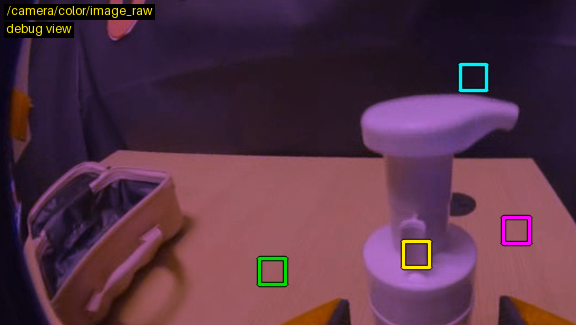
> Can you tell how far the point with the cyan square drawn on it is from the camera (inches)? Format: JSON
{"estimate_in": 20.1}
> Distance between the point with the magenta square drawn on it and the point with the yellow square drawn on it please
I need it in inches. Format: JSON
{"estimate_in": 12.7}
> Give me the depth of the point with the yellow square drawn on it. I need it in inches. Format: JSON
{"estimate_in": 4.6}
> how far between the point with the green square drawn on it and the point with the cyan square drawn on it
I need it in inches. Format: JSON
{"estimate_in": 17.8}
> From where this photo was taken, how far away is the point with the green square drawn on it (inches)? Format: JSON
{"estimate_in": 14.4}
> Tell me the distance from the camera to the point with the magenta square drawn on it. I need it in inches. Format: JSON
{"estimate_in": 13.7}
